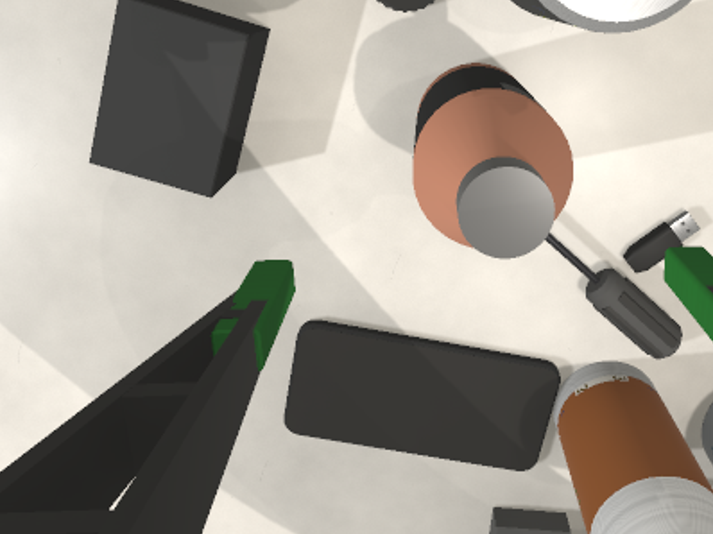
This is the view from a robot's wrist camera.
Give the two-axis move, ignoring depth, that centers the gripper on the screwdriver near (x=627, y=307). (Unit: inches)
3.7 inches right, then 4.0 inches down
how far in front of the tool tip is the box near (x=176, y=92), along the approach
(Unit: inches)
approx. 6.4 inches
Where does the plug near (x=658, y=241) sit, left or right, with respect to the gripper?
right
